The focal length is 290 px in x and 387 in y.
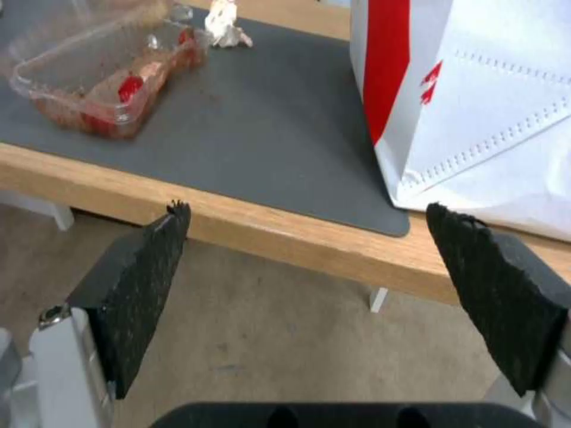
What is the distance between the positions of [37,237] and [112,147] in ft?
4.027

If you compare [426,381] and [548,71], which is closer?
[548,71]

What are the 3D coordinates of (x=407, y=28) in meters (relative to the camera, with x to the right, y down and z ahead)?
(0.089, -0.101, 0.209)

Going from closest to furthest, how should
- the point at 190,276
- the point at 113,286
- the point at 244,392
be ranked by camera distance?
1. the point at 113,286
2. the point at 244,392
3. the point at 190,276

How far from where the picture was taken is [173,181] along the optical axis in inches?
9.35

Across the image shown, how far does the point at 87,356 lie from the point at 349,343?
1.095 meters

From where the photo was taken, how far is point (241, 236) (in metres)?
0.226

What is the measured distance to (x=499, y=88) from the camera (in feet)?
0.644

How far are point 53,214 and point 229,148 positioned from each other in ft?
4.318

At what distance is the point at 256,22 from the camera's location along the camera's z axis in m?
0.523

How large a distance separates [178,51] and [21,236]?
1.248 m

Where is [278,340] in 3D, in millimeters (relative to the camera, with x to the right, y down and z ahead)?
(-21, 337, 1037)

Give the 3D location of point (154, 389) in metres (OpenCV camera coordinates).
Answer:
(-0.399, 0.404, 0.891)

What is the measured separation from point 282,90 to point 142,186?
0.204 metres

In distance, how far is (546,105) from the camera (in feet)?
0.643

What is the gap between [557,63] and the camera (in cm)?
18.5

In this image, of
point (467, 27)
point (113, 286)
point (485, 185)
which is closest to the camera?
point (113, 286)

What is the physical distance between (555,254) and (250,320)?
93.5cm

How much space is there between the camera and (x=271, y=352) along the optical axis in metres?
1.004

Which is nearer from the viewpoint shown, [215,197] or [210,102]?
[215,197]

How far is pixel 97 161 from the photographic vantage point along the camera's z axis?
0.783 ft

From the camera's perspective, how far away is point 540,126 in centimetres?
20.2

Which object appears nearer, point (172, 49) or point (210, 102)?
point (210, 102)
